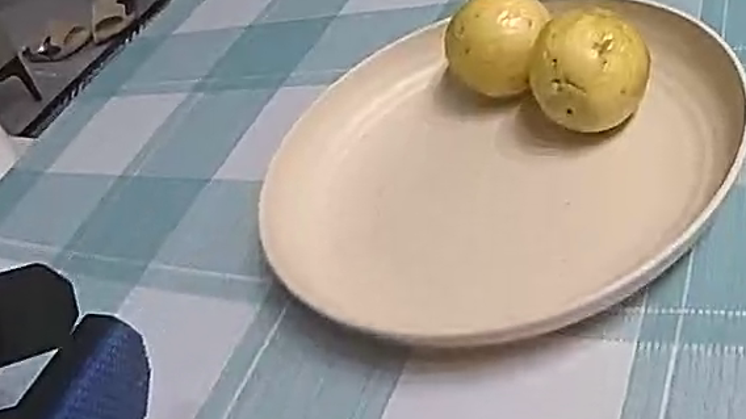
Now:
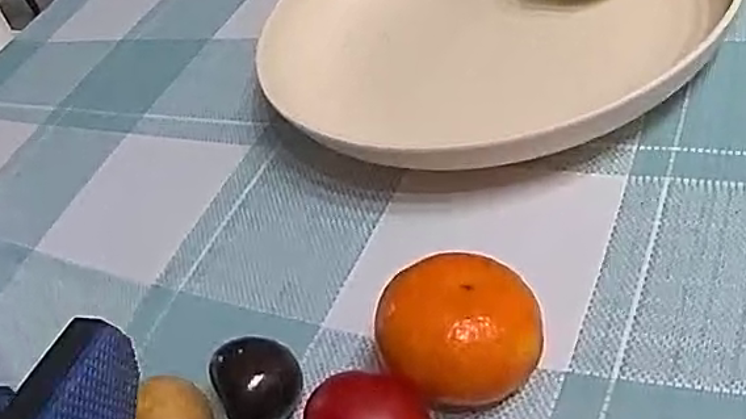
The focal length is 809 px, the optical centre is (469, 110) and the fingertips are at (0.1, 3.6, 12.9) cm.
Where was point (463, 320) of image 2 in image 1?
out of view
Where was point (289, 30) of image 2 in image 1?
[289, 185]
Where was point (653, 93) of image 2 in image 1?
[660, 263]
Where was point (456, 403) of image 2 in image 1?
out of view
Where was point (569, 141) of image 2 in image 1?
[576, 316]
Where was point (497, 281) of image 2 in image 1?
out of view
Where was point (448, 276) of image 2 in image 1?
out of view
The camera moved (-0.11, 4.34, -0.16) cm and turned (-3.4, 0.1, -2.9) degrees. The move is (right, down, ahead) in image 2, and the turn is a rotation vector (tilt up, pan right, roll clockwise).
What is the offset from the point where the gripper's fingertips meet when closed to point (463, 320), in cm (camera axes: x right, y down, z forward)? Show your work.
Match in image 1: out of view, so can't triangulate
Depth by eye: about 19.8 cm
Right of the camera: about -0.1 cm
Down from the camera: about 5.3 cm
Offset = (right, down, depth) - fingertips = (-0.1, 5.3, 19.8) - (0.1, 3.6, 12.9) = (-0.2, 1.7, 6.9) cm
Between the fingers? no
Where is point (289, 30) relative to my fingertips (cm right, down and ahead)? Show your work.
Match in image 1: (289, 185)
Lens distortion: small
With the camera's turn undone = (289, 185) rotated by (3.4, -0.1, 2.9) degrees = (286, 128)
Shift in y = 128 - 30 = 98 px
Pixels from centre = 128 - 110 = 18 px
Depth = (focal length * move down - pixels from centre * move ahead) / shift = (809 * 4.34 - 18 * (-0.16)) / 98 = (3511.06 - (-2.88)) / 98 = 3513.94 / 98 = 35.9 cm
Right of the camera = (x - centre x) * depth / focal length = (289 - 469) * 35.9 / 809 = -8.0 cm
Down from the camera = (y - centre y) * depth / focal length = (30 - 110) * 35.9 / 809 = -3.6 cm
Offset = (right, down, depth) - fingertips = (-8.0, -3.6, 35.9) - (0.1, 3.6, 12.9) = (-8.1, -7.2, 23.0) cm
Between the fingers? no
